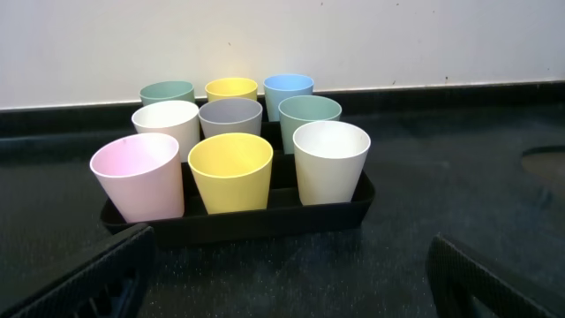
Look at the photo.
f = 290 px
The black tray at [287, 217] doesn't move. Which direction in the frame, up or down, does the white cup at [332, 142] have to travel to reach it? -> Down.
Hey, quick question: would the white cup at [332, 142] be too wide for the gripper if the fingers open to 15 cm? -> No.
Relative position in the image: is the white cup at [332, 142] right or left of the yellow cup at [230, 158]? -> Right.
On screen, must the yellow cup at [230, 158] move down or up to reach the black tray at [287, 217]? -> Down.
Is the width of the yellow cup at [230, 158] under 10 cm? -> Yes.
